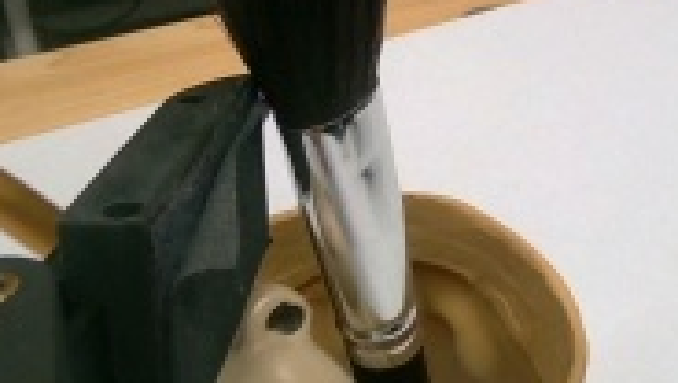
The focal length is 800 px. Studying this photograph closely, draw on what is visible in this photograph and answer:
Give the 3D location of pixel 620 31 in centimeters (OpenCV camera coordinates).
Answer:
(14.0, -7.9, 38.0)

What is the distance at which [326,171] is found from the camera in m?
0.10

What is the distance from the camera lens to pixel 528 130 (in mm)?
315

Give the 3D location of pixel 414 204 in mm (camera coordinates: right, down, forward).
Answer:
(16, 2, 163)

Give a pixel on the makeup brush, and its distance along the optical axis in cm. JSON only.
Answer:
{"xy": [315, 79], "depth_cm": 8.9}

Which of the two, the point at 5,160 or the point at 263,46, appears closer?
the point at 263,46

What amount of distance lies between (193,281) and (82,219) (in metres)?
0.01

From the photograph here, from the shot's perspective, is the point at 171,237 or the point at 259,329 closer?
the point at 171,237

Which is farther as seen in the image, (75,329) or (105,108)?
(105,108)

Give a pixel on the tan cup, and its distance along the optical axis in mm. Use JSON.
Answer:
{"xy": [510, 355], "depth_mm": 161}

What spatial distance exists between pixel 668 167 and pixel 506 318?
0.551 feet

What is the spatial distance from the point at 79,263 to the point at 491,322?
0.11 meters

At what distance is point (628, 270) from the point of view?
25.5cm

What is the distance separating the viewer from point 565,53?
363mm

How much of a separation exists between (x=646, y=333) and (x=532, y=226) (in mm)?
53

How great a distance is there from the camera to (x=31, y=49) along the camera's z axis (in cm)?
163.1

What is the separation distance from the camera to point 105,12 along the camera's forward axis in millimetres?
1825

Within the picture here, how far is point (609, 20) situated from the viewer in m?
0.39

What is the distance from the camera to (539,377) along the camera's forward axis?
152mm
